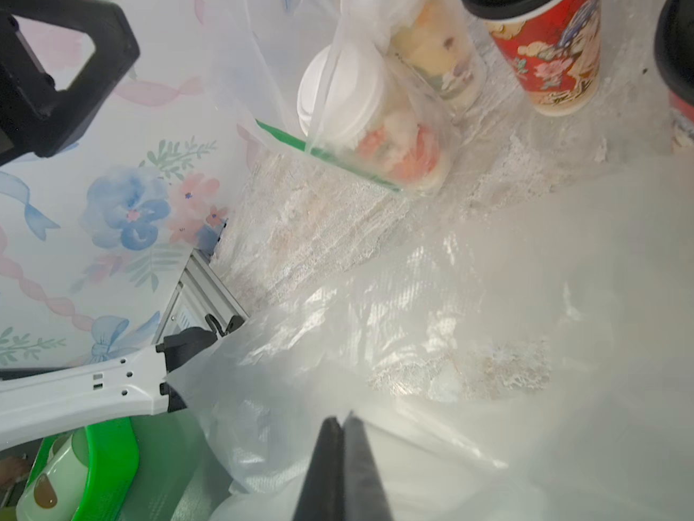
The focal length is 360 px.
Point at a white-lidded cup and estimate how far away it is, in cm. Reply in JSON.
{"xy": [391, 141], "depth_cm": 32.9}
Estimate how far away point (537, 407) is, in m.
0.317
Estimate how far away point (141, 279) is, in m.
0.691
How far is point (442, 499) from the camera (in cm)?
32.8
